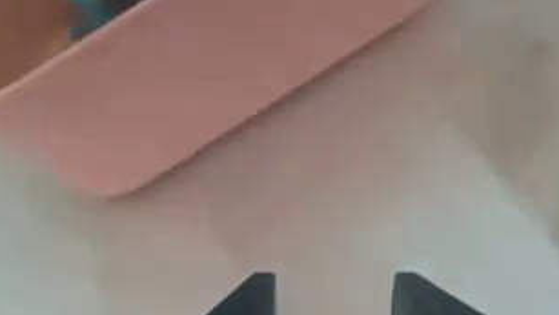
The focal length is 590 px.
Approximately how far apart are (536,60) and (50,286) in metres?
0.205

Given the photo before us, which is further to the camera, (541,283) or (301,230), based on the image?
(301,230)

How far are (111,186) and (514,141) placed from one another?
0.148m

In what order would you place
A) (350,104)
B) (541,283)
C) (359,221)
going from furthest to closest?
(350,104), (359,221), (541,283)

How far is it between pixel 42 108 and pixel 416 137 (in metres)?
0.128

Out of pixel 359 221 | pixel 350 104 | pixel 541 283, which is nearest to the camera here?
pixel 541 283

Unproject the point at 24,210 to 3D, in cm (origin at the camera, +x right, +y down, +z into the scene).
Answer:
(-11.0, 2.3, 25.4)

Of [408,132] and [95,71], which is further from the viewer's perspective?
[408,132]

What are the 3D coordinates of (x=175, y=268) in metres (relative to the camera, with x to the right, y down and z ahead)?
(-0.038, 0.041, 0.215)

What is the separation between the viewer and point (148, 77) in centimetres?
19.1

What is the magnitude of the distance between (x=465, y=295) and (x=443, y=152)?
5.5cm

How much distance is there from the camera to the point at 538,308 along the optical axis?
17.0 cm

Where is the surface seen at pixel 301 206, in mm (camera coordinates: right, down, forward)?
(8, 18, 215)

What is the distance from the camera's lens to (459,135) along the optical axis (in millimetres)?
214

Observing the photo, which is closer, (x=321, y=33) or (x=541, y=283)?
(x=541, y=283)

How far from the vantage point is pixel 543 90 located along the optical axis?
0.705ft

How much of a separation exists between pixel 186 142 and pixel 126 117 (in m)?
0.032

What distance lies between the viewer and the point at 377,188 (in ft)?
0.691

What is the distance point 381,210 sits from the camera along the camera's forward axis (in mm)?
205

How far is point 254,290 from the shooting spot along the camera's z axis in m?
0.093

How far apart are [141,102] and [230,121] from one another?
0.042m

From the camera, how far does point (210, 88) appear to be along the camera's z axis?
21.1cm

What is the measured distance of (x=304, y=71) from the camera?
233 millimetres
